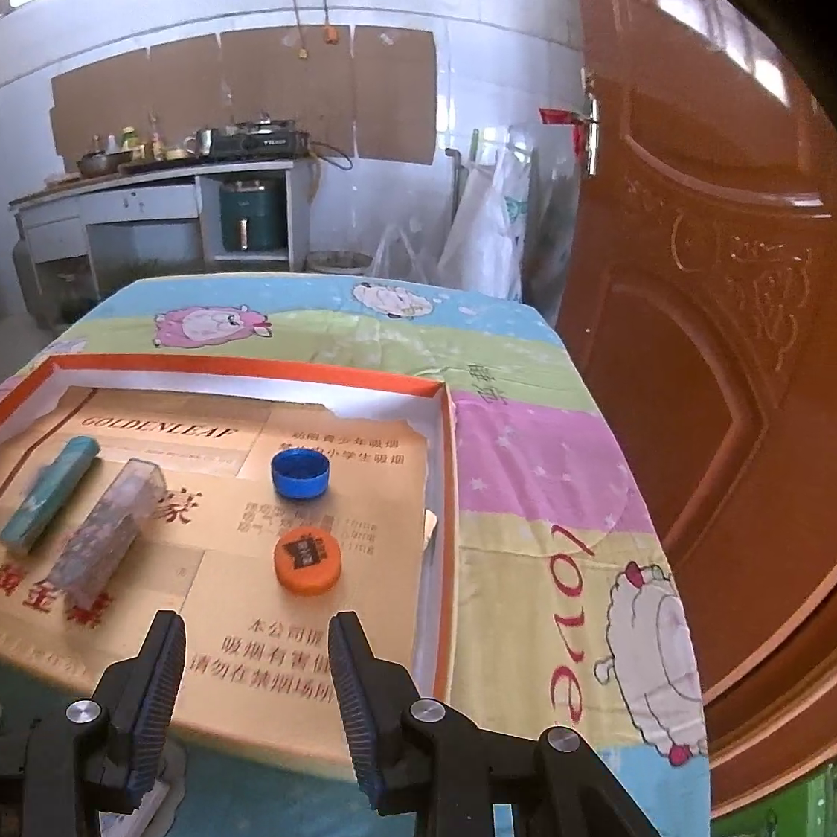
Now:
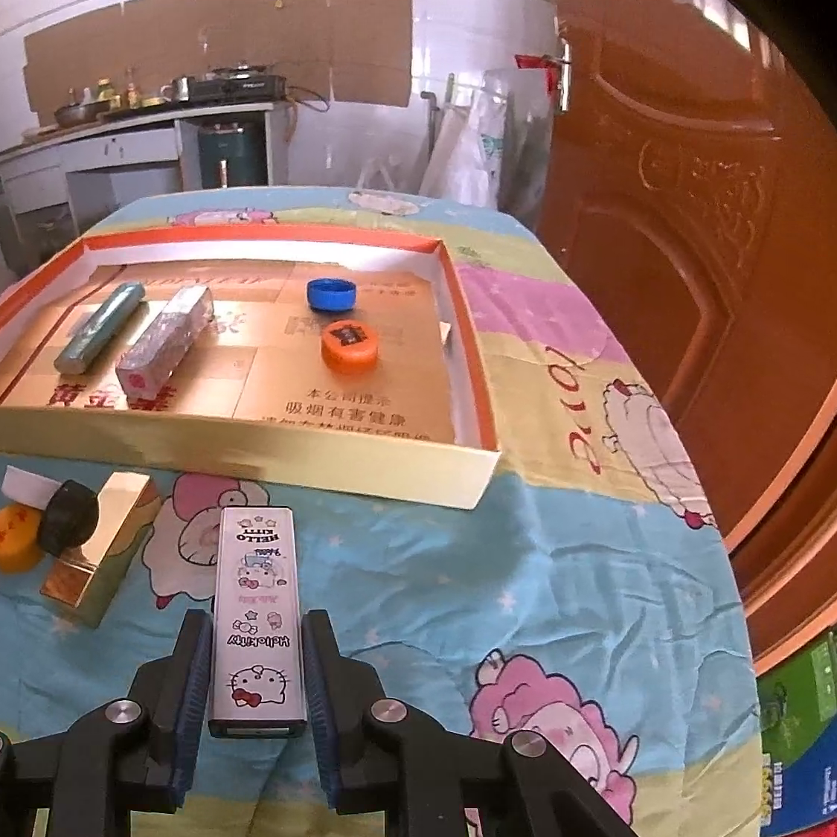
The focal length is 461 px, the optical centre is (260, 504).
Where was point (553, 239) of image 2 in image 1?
[577, 319]
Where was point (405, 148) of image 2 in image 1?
[428, 208]
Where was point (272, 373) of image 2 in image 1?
[215, 590]
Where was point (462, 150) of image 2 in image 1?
[485, 215]
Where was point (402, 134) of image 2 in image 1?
[427, 193]
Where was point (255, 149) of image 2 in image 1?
[276, 209]
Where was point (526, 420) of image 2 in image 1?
[505, 655]
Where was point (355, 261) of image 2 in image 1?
[342, 404]
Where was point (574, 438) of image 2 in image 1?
[560, 675]
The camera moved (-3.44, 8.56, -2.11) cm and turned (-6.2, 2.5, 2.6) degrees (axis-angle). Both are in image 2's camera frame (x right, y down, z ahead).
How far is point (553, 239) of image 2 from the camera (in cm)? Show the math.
Same point in image 1: (577, 319)
Lens distortion: too large to triangulate
Estimated depth ≈ 72.1 cm
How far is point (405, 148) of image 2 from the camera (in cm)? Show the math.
Same point in image 1: (428, 208)
Lens distortion: too large to triangulate
Estimated depth ≈ 144.7 cm
